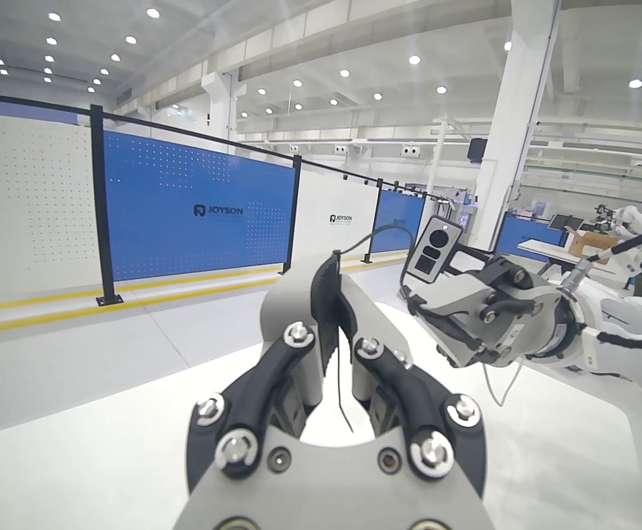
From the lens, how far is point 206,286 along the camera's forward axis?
7.007 feet

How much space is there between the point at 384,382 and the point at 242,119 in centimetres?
713.9

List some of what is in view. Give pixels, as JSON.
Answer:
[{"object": "thin black zip tie", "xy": [339, 383]}]

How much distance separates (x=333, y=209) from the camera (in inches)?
113.64

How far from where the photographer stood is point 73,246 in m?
1.483

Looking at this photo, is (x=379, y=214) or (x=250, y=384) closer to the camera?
(x=250, y=384)

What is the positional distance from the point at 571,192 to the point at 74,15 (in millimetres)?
8585

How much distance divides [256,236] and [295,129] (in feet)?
14.884

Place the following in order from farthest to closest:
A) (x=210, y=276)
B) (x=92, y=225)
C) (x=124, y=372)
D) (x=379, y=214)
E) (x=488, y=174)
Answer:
(x=488, y=174) → (x=379, y=214) → (x=210, y=276) → (x=92, y=225) → (x=124, y=372)

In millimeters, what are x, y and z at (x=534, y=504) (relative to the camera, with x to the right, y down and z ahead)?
(244, 275, 253)

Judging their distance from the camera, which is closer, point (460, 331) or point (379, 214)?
point (460, 331)

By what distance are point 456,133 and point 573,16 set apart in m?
2.260

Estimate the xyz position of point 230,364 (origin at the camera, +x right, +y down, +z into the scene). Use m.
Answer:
(-0.150, 0.166, 0.437)

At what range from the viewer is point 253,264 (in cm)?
240.6

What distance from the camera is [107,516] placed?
8.39 inches

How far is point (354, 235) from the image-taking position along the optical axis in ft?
10.672

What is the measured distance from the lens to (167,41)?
15.555 feet

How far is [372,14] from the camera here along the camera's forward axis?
395.1cm
